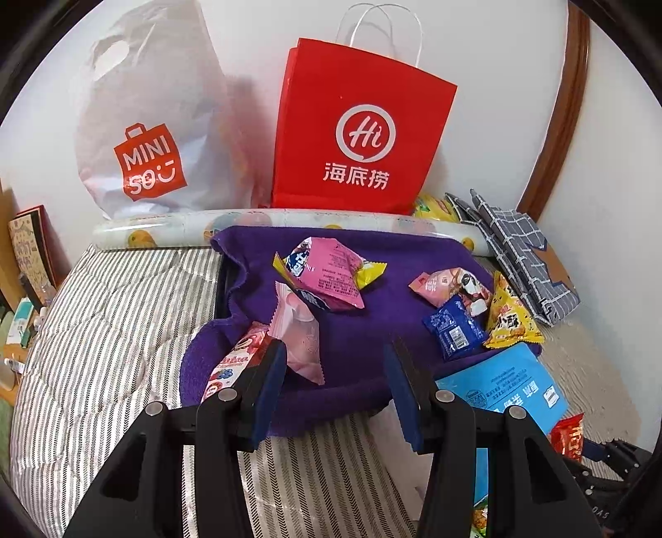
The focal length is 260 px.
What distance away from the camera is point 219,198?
28.7 centimetres

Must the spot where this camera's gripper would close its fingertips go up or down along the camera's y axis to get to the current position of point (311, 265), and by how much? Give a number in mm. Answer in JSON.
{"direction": "up", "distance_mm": 49}

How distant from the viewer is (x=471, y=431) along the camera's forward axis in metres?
0.057

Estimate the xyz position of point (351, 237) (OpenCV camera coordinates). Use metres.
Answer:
(0.019, -0.055, 0.317)

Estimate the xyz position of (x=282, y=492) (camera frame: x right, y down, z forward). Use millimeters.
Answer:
(-34, 134, 118)

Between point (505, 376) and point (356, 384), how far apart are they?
4.39 inches

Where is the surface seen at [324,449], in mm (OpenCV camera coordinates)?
(-8, 115, 148)

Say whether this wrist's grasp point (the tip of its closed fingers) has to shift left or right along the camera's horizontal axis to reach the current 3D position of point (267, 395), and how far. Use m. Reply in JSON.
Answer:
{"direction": "left", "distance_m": 0.025}

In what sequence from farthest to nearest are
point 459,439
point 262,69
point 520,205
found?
1. point 520,205
2. point 262,69
3. point 459,439

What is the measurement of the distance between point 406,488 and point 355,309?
0.174 m

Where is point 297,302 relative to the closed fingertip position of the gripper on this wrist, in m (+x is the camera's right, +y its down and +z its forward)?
(-0.026, -0.020, 0.041)

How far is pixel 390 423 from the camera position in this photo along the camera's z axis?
0.141 metres

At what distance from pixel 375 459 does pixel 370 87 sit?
0.390m

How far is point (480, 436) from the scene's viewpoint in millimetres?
62

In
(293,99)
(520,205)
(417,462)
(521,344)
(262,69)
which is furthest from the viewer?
(520,205)

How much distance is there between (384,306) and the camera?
0.884ft

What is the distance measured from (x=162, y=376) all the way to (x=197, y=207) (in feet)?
0.684

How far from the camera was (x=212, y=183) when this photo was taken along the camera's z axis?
0.269 m

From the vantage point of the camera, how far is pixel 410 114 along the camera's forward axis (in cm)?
28.6

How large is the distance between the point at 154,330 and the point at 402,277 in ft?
0.933

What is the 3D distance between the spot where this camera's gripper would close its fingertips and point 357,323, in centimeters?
11.4

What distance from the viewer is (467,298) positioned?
0.249 metres

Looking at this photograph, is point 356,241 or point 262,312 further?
point 356,241

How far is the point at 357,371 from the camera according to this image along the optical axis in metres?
0.202

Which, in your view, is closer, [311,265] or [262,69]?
[311,265]

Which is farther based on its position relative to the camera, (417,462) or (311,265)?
(311,265)

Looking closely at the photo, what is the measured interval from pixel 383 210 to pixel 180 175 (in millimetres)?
294
